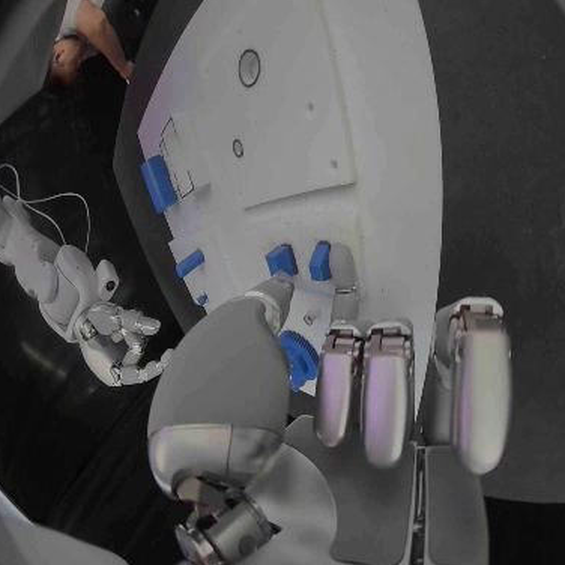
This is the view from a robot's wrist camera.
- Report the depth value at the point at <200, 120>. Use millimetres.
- approx. 169 millimetres
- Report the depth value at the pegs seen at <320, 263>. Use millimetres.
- approx. 126 millimetres
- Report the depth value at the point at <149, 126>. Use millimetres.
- approx. 235 millimetres
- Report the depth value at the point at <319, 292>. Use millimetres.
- approx. 160 millimetres
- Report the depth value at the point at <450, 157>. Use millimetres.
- approx. 74 millimetres
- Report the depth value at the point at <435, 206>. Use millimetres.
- approx. 87 millimetres
